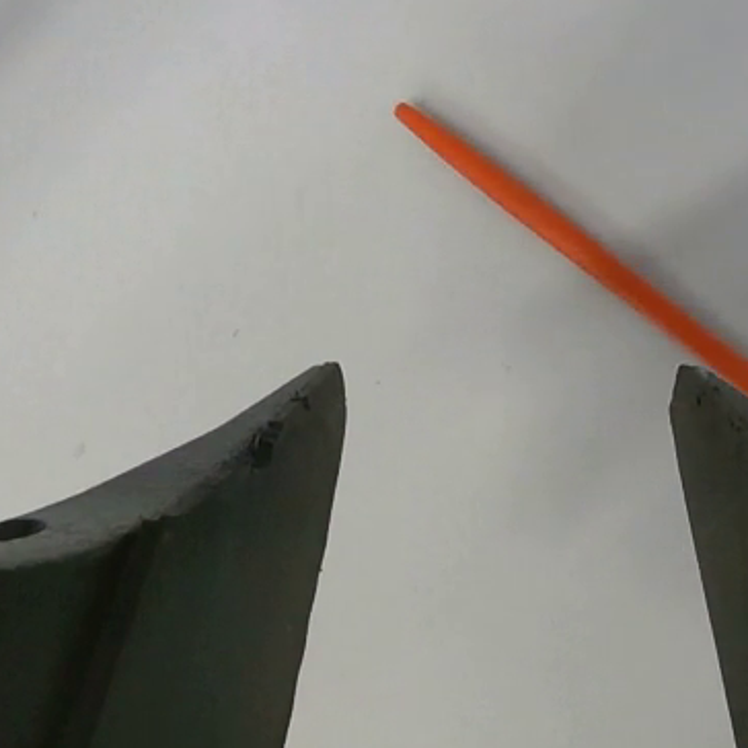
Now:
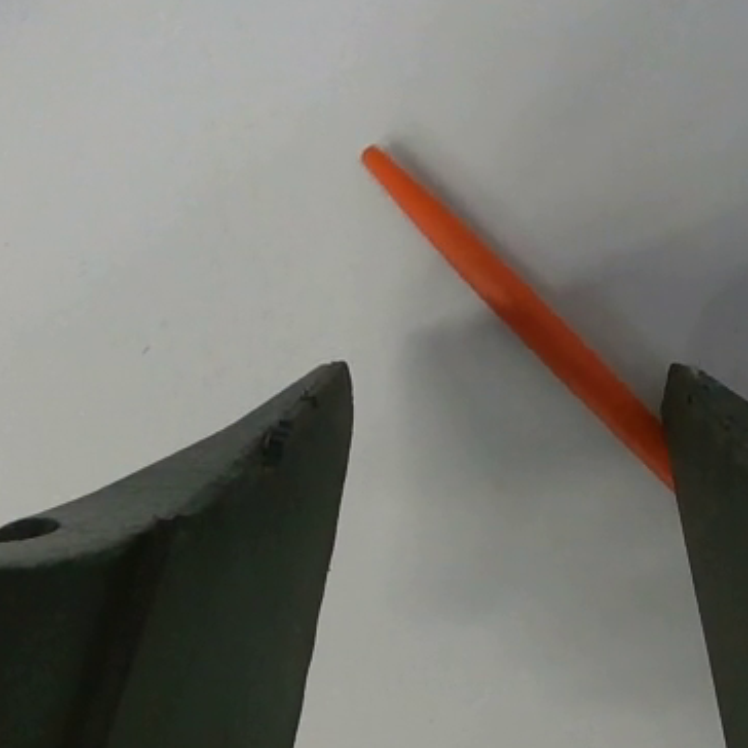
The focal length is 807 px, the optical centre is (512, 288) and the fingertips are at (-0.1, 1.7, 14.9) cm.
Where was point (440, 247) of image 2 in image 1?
[483, 188]
